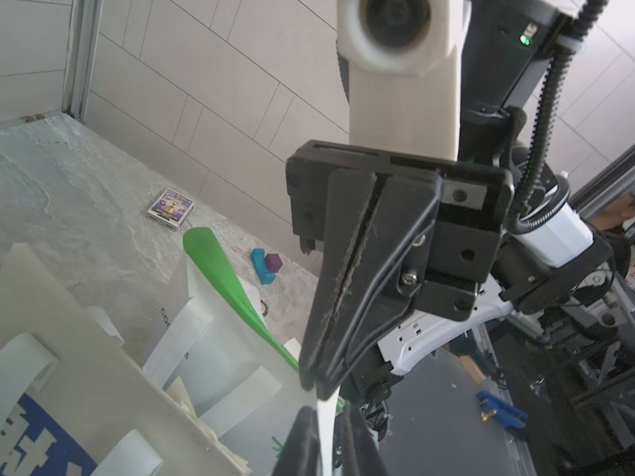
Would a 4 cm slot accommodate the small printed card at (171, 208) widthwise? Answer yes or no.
no

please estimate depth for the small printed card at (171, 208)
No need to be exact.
The range from the camera to the small printed card at (171, 208) is 25 in.

